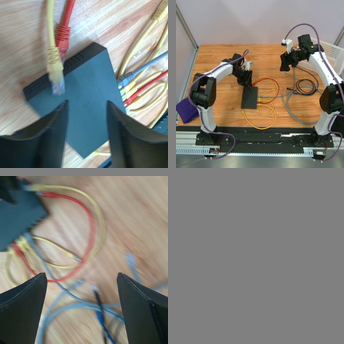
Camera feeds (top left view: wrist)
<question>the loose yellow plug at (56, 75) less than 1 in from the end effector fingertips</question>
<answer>no</answer>
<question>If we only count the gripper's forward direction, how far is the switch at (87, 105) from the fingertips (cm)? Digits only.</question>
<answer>2.2</answer>
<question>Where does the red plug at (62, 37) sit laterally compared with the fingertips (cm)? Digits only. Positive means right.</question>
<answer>-2.6</answer>
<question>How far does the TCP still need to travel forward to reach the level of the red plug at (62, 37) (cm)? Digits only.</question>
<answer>5.1</answer>
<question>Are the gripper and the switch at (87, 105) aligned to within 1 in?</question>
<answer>no</answer>
